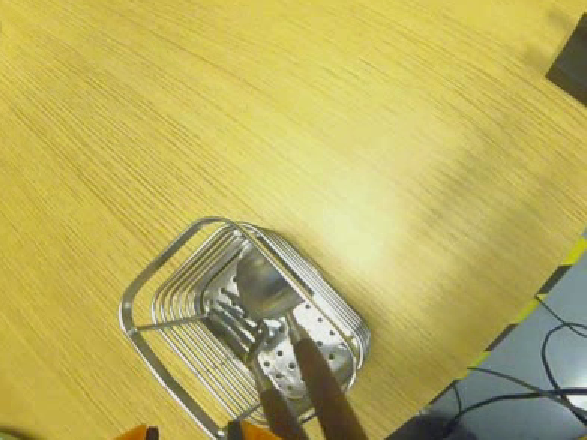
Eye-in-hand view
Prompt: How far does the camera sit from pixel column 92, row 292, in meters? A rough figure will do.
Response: 0.34 meters

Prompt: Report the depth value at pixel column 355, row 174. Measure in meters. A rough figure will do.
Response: 0.29 meters

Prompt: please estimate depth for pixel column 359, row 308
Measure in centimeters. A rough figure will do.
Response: 28 centimeters

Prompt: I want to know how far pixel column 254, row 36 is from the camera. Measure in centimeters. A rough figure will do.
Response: 33 centimeters

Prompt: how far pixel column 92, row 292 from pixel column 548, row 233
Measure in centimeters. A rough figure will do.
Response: 31 centimeters

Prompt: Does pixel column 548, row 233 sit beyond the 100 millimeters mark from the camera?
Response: yes

